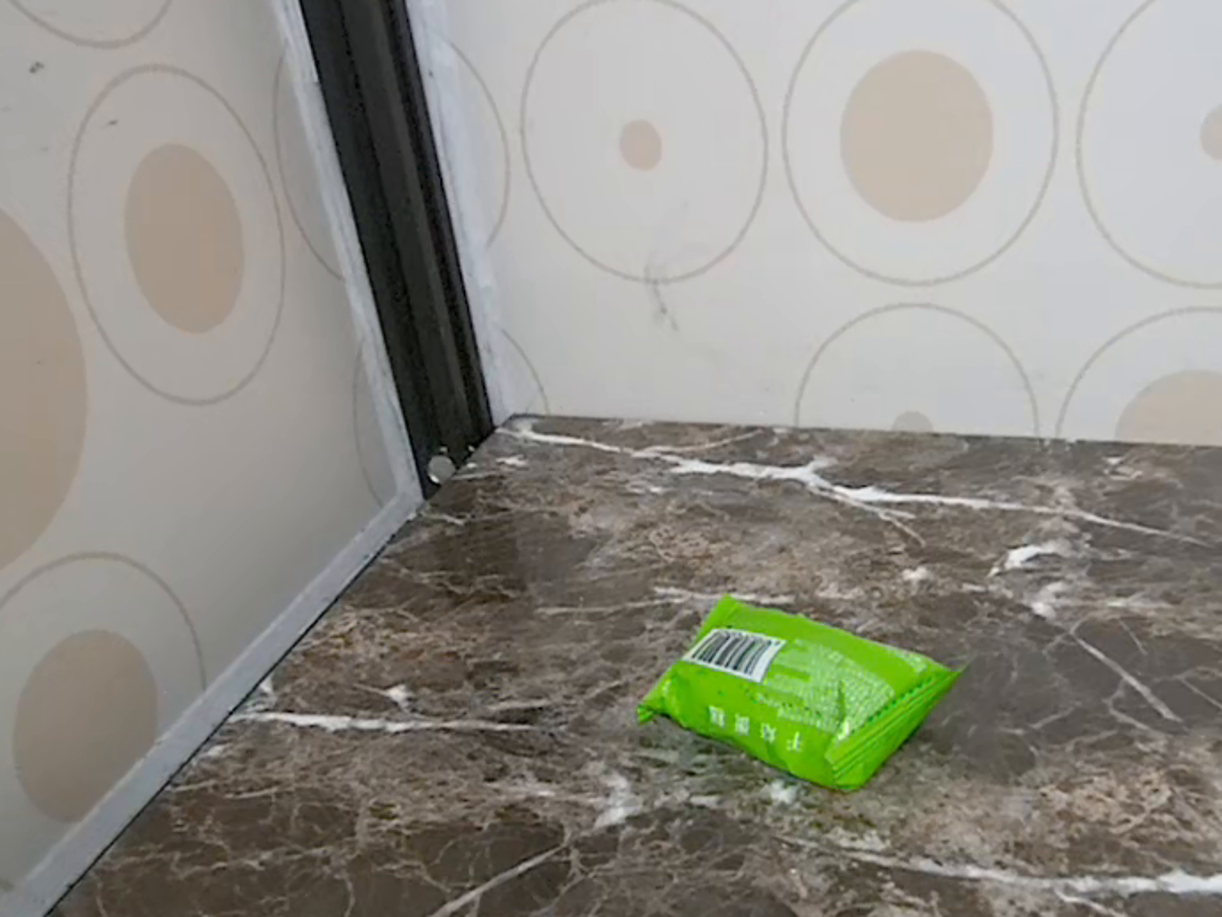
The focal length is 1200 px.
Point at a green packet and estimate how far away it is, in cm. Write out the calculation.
Pixel: (773, 685)
Opposite edges: (682, 657), (910, 733)
Size in the image = sqrt((910 - 682)^2 + (733 - 657)^2) = 240 px
Actual size ≈ 6.5 cm
Distance = focal length * actual size / size in the image = 1200 * 6.5 / 240 = 32.5 cm
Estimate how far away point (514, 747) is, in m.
0.336
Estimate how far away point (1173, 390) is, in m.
0.480
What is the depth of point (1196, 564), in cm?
38.2
